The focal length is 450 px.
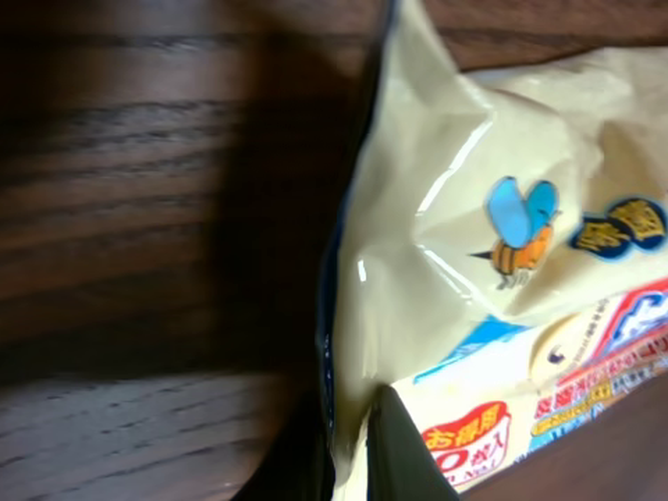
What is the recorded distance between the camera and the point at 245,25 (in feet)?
0.217

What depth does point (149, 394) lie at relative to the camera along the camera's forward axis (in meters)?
0.087

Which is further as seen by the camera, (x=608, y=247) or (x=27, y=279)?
(x=608, y=247)

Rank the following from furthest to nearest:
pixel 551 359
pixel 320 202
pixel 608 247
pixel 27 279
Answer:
pixel 551 359 → pixel 608 247 → pixel 320 202 → pixel 27 279

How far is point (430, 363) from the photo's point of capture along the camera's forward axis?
0.104m

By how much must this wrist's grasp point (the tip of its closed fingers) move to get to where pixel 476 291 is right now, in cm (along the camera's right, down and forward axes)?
(3.2, -2.5, 0.6)

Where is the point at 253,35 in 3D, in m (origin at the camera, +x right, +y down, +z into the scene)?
(-0.012, -0.032, 0.067)

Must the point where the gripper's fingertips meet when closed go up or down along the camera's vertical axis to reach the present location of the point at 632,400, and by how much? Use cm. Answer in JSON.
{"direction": "down", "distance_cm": 5.2}

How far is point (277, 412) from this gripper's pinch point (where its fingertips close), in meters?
0.019

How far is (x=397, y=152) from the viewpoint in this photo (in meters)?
0.087

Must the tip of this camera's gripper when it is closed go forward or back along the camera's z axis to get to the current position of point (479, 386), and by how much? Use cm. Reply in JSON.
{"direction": "forward", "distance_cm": 2.5}

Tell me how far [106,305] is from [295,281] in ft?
0.114

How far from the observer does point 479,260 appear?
0.100 meters

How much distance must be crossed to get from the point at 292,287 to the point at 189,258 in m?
0.023

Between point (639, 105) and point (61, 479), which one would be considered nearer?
point (61, 479)

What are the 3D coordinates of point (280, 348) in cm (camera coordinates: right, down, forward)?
(-1.2, 2.1, 9.9)

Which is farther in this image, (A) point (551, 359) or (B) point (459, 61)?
(A) point (551, 359)

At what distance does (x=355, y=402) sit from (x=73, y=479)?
0.057 m

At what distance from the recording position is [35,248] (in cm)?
6.6

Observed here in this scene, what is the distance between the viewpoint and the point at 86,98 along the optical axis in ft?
0.198

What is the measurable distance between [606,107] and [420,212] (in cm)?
6.0

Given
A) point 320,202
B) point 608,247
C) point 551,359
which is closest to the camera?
point 320,202

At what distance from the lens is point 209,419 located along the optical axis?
0.098 m

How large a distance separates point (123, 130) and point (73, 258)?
0.069 ft

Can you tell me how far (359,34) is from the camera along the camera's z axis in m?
0.075

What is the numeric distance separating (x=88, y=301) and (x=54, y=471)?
37 millimetres

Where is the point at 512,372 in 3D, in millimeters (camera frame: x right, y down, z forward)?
(50, 34, 124)
